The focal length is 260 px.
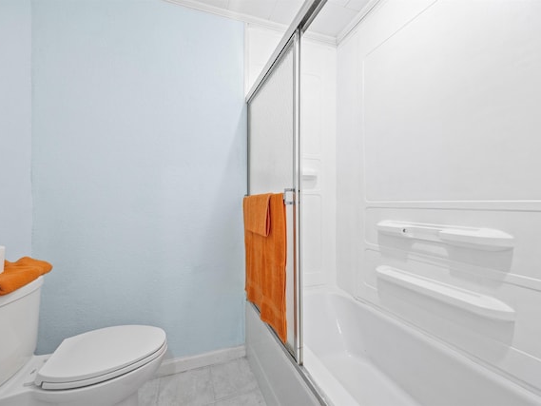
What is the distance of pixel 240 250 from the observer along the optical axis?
5.49ft

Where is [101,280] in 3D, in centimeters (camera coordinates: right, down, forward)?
(-93, 42, 137)

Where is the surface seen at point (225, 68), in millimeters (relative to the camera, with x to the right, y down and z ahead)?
(-290, -858, 1632)

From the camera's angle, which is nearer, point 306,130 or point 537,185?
point 537,185

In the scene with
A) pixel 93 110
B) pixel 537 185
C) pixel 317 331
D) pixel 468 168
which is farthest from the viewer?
pixel 317 331

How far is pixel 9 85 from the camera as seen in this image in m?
1.20

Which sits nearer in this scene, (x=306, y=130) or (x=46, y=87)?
(x=46, y=87)

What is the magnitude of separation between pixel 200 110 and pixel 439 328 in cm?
169

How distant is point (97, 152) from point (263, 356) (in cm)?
140

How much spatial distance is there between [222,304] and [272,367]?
54 cm

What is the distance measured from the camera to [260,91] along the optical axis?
1478 millimetres

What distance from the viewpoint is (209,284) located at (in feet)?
5.26

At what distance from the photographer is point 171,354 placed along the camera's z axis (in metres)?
1.53

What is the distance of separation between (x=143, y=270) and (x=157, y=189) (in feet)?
1.56

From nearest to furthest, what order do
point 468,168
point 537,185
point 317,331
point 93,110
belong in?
point 537,185
point 468,168
point 93,110
point 317,331

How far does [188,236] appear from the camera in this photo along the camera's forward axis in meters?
1.55

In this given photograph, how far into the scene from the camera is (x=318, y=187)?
6.14ft

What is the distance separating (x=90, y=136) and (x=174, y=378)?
4.76ft

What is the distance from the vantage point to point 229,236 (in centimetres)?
165

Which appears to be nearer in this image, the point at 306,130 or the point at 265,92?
the point at 265,92

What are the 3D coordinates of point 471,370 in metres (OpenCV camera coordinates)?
(0.78, 0.65, 1.04)

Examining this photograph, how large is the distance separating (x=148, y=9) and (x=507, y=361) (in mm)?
2346

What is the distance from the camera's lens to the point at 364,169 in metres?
1.68
